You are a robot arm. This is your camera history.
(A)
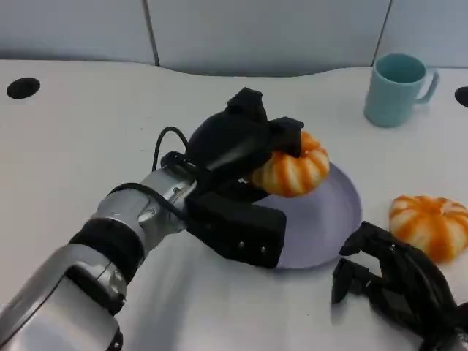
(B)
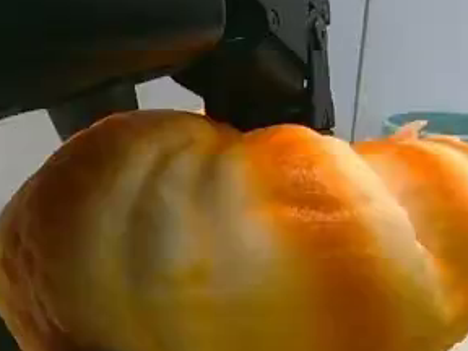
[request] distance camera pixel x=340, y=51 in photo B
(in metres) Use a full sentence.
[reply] Looking through the camera, pixel x=340, y=51 in photo B is about 0.517 m away.
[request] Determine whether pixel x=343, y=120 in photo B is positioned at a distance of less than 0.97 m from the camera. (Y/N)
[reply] Y
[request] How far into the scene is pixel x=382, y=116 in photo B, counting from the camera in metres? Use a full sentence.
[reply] Seen from the camera, pixel x=382, y=116 in photo B lies at a depth of 0.550 m.
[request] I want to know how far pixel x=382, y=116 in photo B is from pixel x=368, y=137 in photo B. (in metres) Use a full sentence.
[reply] The direct distance between pixel x=382, y=116 in photo B and pixel x=368, y=137 in photo B works out to 0.022 m.
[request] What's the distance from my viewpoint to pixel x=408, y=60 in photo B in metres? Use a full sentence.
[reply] By my estimate, pixel x=408, y=60 in photo B is 0.538 m from the camera.
